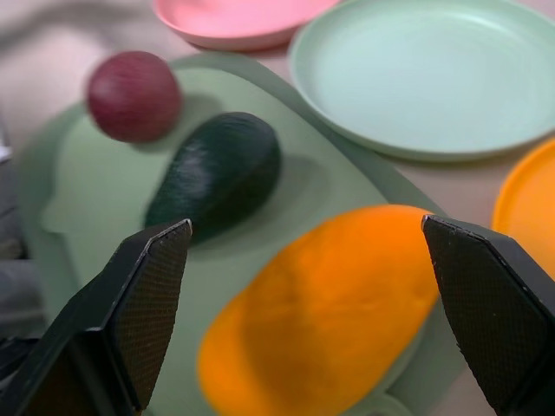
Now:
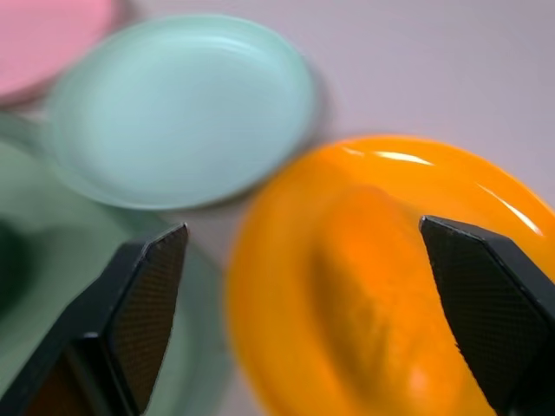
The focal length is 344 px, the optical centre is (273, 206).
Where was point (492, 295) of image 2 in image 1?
on the gripper
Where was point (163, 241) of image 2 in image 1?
on the gripper
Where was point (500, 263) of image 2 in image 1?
on the gripper
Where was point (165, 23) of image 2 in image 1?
out of view
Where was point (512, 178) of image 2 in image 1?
out of view
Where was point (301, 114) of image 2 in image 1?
out of view
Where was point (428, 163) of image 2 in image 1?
out of view
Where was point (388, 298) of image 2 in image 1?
out of view
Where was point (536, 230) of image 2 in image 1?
out of view
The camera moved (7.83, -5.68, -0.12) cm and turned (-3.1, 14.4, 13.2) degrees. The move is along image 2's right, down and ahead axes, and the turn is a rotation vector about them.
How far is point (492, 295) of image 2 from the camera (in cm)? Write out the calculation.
In image 1: it moves with the camera, so can't triangulate
Depth by eye ≈ 7.0 cm
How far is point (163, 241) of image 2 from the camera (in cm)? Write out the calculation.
In image 1: it moves with the camera, so can't triangulate
Depth by eye ≈ 8.0 cm
